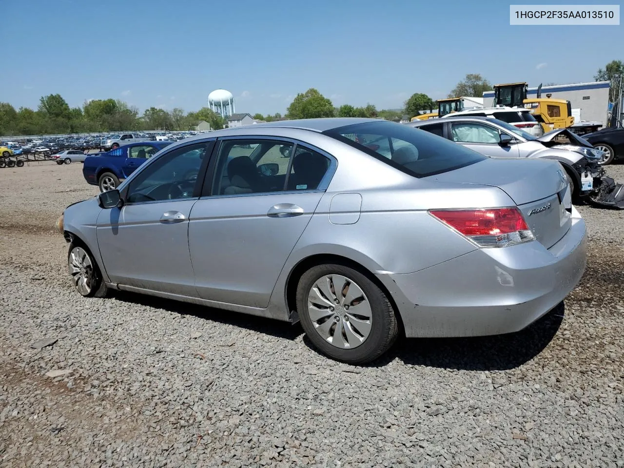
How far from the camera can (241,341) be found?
3.91m

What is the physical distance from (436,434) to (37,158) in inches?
2020

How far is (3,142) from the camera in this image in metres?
68.1

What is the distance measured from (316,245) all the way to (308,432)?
112 centimetres

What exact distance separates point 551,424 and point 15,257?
24.0 feet

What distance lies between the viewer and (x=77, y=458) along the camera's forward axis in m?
2.62

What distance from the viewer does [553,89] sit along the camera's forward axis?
3344 centimetres

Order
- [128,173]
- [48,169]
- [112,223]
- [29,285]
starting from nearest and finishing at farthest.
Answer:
[112,223] → [29,285] → [128,173] → [48,169]

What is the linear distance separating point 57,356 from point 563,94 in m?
37.1

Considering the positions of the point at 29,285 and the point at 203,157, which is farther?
the point at 29,285

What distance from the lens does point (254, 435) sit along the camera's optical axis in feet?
8.91

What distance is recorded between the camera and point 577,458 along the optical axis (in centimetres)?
234

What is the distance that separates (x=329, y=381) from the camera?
320cm

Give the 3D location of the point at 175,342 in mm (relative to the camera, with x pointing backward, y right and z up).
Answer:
(-3973, -1094, -871)

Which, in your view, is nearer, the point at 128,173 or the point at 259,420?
the point at 259,420

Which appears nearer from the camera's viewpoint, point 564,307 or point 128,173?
point 564,307

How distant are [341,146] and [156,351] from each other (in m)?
2.11

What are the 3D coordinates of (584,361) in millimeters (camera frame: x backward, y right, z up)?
(-3197, 1760, -827)

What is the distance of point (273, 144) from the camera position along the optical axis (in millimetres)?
3695

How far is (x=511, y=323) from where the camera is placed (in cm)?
282

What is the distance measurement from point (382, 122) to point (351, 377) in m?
2.14

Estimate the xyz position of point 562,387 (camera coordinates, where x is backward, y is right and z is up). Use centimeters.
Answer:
(-293, 148, -91)

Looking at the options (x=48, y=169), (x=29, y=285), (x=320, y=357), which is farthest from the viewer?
(x=48, y=169)
